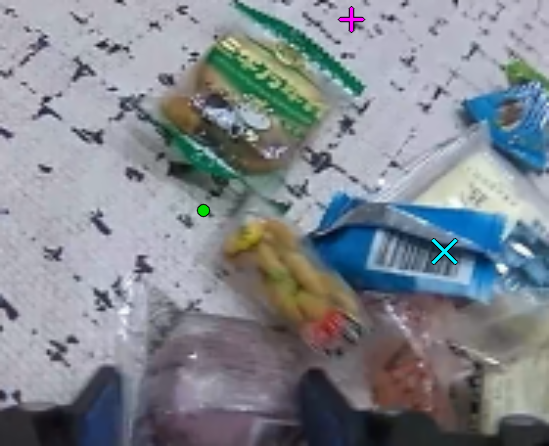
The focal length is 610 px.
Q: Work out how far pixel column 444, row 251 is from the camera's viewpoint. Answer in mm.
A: 174 mm.
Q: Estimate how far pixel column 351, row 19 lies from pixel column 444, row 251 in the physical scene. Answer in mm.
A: About 138 mm, straight-line.
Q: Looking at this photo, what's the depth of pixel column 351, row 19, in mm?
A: Estimated at 268 mm.
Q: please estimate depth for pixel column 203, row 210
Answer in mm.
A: Close to 193 mm.
